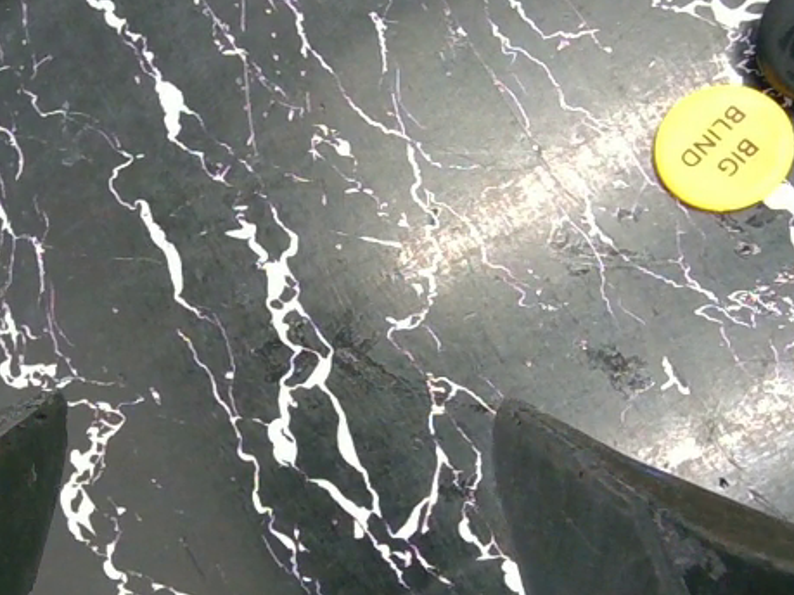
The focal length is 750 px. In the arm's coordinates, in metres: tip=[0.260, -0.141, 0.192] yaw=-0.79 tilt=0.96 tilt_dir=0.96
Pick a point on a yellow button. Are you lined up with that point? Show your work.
Yellow button: pixel (725, 132)
Spot straight below the gripper: (382, 386)
Error right in the picture ~ 0.134 m
Error up in the picture ~ 0.098 m
Picture right, in the arm's axes = (cos(yaw), sin(yaw)) = (cos(-0.79), sin(-0.79)) = (0.704, -0.710)
Picture up, in the arm's axes = (-sin(yaw), cos(yaw)) = (0.710, 0.704)
Move = error right * picture right + error up * picture up = 0.134 * (0.704, -0.710) + 0.098 * (0.710, 0.704) = (0.164, -0.026) m
New position = tip + move = (0.260, -0.141) + (0.164, -0.026) = (0.424, -0.167) m
Length of the move = sqrt(0.164**2 + (-0.026)**2) = 0.166 m
Lined up (within 0.02 m)? 0.166 >= 0.02, so no
